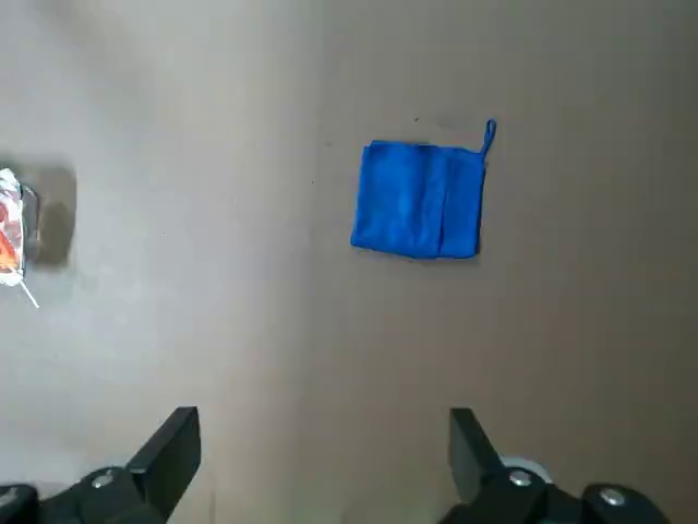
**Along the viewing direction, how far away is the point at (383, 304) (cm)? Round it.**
60 cm

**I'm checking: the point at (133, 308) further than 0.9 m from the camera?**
no

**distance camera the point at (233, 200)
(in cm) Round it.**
59 cm

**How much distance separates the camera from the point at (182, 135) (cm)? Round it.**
58 cm

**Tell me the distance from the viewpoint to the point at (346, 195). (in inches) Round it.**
23 in

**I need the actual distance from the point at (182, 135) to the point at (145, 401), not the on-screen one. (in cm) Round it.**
40 cm

